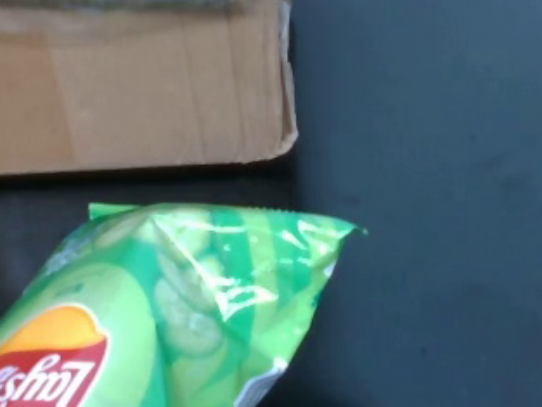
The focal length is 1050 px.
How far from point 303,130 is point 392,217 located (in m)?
0.079

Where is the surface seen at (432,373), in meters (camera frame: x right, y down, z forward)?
(0.060, 0.063, 0.386)

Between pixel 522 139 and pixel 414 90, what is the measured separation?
6.5 cm

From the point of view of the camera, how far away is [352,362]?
1.287 feet

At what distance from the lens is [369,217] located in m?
0.459

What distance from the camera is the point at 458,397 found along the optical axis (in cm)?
37.6

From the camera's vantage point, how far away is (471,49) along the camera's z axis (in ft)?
1.836

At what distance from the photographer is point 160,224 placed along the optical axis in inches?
14.88

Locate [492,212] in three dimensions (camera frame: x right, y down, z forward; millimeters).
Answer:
(97, 4, 455)

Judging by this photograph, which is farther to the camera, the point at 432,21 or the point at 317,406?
the point at 432,21

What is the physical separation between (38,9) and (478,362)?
228 mm

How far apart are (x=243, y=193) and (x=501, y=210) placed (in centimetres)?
11.6

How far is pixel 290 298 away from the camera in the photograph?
0.379 meters

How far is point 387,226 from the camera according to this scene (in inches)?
17.83

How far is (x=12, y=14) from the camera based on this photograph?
44.4 cm

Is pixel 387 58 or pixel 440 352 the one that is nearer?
pixel 440 352

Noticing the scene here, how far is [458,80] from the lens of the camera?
21.16 inches

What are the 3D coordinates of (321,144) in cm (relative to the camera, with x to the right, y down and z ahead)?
(2.4, -2.8, 50.3)

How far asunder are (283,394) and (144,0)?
0.565 feet

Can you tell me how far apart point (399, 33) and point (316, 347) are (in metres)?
0.236

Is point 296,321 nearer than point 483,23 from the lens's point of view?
Yes
